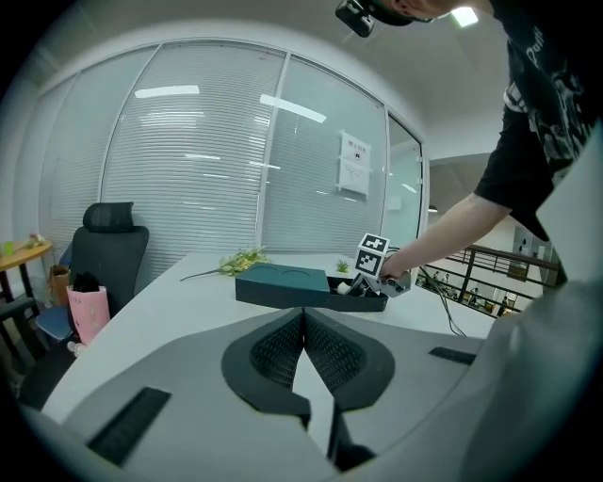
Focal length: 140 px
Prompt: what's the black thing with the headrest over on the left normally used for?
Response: it's an office chair, so it's for sitting on at a desk.

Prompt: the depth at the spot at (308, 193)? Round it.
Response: approx. 96 centimetres

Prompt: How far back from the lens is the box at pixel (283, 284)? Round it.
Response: approx. 34 centimetres

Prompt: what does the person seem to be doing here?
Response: handling something in a box

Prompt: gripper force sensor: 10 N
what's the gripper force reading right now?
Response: the gripper force sensor reads 10 N.

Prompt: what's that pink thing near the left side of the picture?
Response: it's a pink bag with something dark poking out of the top.

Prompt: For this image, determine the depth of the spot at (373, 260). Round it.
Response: approx. 29 centimetres

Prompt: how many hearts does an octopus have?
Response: an octopus has three hearts.

